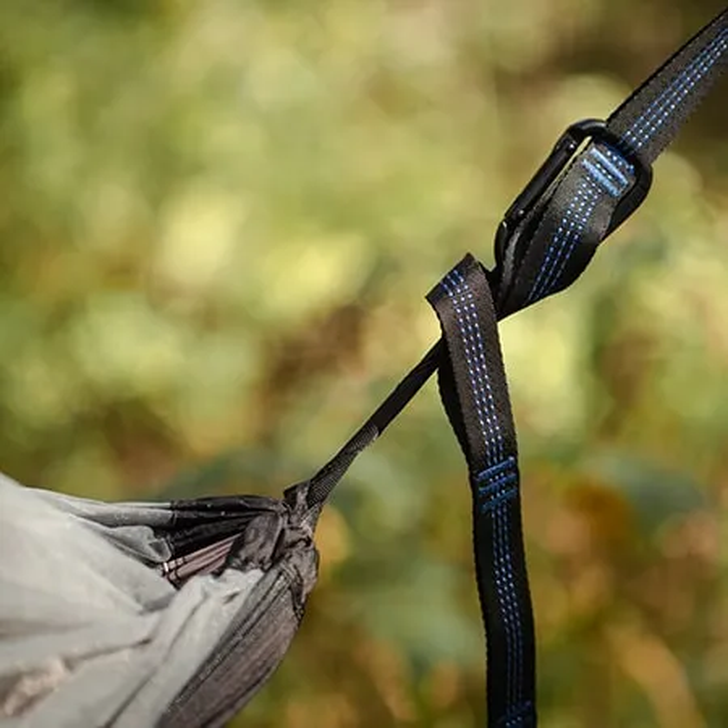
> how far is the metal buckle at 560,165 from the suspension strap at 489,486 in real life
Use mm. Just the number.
139
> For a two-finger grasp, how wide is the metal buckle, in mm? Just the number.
44
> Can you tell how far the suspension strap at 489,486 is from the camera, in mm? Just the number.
728
